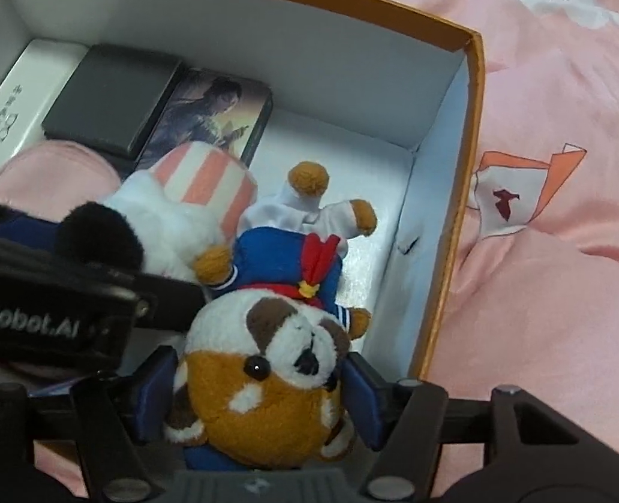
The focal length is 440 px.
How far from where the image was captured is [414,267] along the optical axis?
18.4 centimetres

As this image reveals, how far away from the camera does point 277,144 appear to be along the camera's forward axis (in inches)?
10.89

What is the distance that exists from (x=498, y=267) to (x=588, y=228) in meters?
0.094

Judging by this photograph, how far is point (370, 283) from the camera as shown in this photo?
25.5 cm

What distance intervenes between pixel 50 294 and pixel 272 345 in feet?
0.220

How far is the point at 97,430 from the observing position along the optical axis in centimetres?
6.9

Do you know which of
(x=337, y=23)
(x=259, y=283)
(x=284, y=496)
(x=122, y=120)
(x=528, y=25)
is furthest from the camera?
(x=528, y=25)

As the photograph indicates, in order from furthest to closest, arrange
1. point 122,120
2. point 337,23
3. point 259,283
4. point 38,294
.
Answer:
point 122,120 → point 337,23 → point 259,283 → point 38,294

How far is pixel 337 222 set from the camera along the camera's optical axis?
184mm

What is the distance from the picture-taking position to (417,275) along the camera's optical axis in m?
0.174

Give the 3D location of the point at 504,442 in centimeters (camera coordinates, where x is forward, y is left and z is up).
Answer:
(6.6, -3.4, -3.2)

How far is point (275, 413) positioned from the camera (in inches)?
4.82

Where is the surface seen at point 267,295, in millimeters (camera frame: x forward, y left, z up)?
(141, 13, -14)

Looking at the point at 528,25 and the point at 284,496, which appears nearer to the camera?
the point at 284,496

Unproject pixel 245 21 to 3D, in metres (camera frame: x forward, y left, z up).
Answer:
(0.214, 0.031, 0.122)

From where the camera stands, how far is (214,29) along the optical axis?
22.7 centimetres

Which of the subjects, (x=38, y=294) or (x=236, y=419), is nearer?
(x=38, y=294)

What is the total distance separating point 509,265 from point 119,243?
0.180 m

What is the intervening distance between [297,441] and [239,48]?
0.210 m

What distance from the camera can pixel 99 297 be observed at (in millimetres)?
94

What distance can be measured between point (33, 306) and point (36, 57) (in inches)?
10.72

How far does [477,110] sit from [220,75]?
0.168 meters

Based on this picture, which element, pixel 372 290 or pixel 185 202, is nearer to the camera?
pixel 185 202
